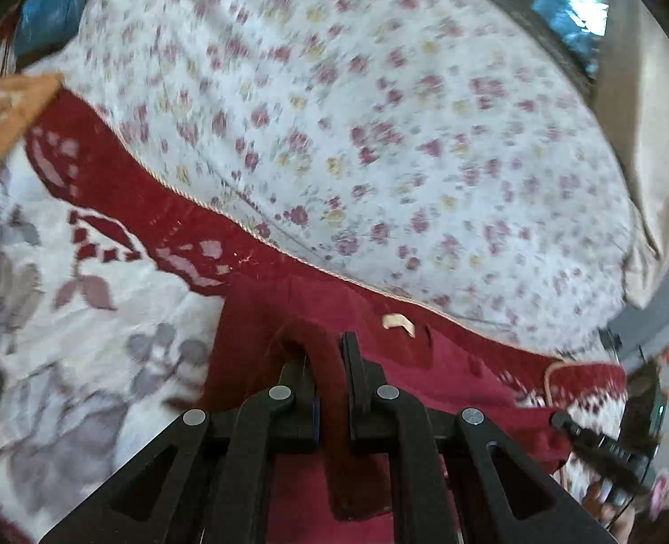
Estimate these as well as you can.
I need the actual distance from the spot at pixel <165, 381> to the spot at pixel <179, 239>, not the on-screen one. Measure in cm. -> I get 17.0 cm.
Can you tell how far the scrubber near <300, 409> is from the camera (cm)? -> I can't answer that: there isn't a scrubber in the photo.
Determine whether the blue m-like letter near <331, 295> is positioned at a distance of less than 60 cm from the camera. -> I can't find the blue m-like letter in this picture.
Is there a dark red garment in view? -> Yes.
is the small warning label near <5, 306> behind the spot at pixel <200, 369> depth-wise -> This photo doesn't show any small warning label.
